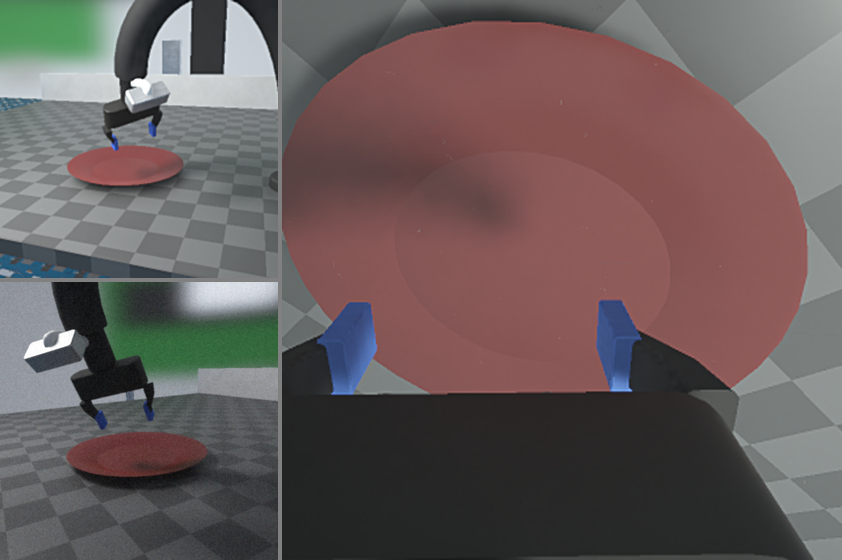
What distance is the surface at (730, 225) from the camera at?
Measured from the camera, the surface at (730, 225) is 0.194 m away.
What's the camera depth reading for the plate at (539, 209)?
The distance from the camera to the plate at (539, 209) is 0.210 m.
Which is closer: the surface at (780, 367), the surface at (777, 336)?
Of the surface at (780, 367) and the surface at (777, 336), the shallower in depth is the surface at (777, 336).
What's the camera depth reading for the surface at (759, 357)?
The camera's distance to the surface at (759, 357) comes out to 0.238 m.
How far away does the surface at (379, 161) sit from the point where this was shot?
The camera depth at the surface at (379, 161) is 0.195 m.
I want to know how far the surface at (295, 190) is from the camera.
The surface at (295, 190) appears at a camera distance of 0.202 m.
